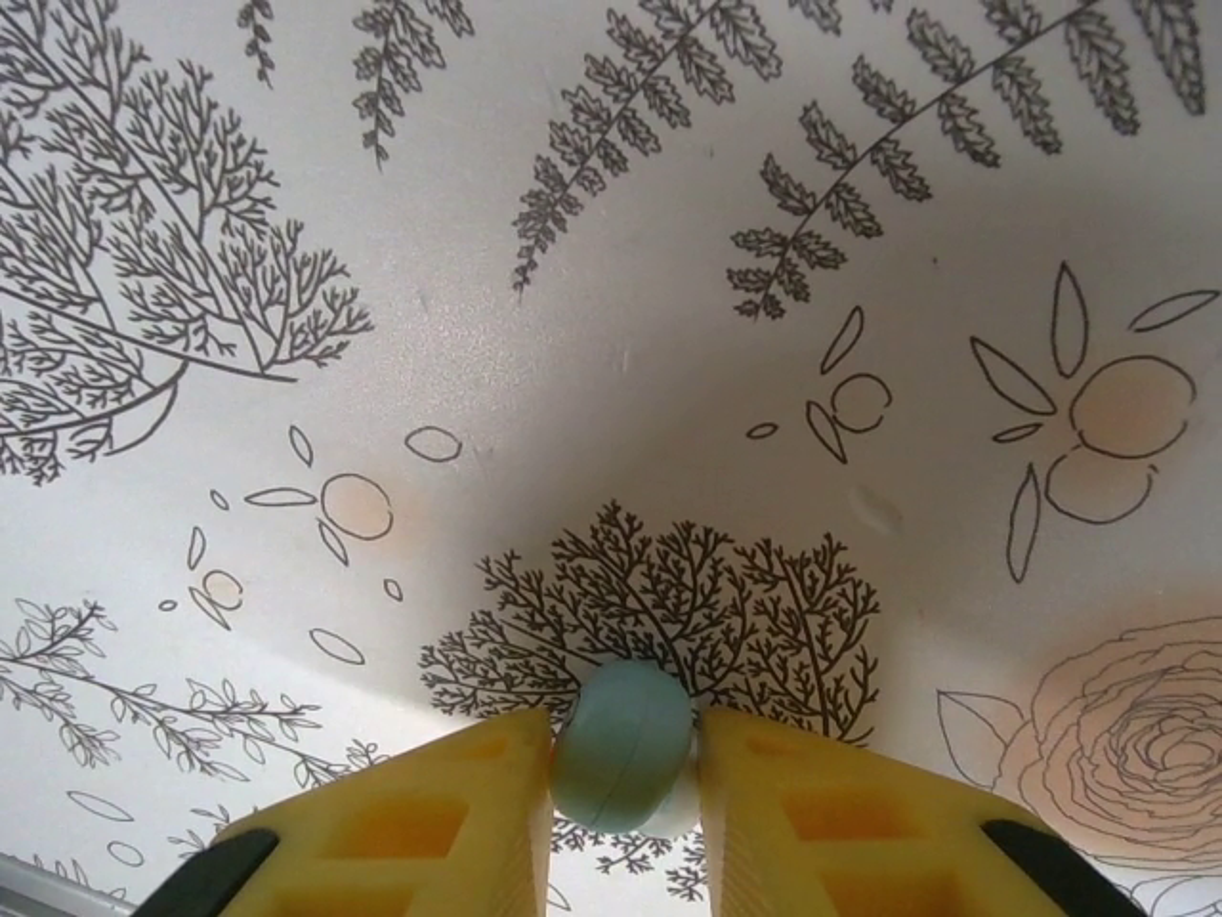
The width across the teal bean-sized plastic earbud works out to 0.5 in.
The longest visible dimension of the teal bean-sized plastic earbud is 0.8 in.
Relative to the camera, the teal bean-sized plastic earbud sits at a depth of 3.3 in.
